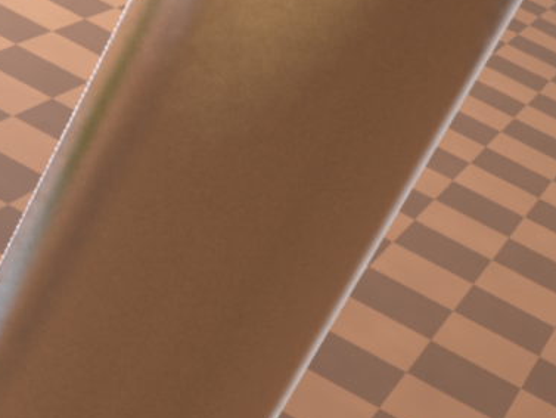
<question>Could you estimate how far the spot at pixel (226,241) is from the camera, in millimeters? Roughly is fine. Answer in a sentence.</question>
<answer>It's 392 mm away.</answer>
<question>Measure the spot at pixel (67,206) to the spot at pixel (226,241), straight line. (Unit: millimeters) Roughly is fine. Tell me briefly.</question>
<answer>Estimated: 40 mm.</answer>
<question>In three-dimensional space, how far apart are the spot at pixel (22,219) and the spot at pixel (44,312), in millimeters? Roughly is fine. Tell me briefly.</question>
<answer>32 mm</answer>
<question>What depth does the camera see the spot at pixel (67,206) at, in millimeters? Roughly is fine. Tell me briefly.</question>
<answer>Roughly 407 mm.</answer>
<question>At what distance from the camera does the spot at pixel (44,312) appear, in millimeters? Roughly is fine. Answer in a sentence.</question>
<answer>Its depth is about 409 mm.</answer>
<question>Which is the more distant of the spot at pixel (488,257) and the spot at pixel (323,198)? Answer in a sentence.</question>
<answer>That's the spot at pixel (488,257).</answer>
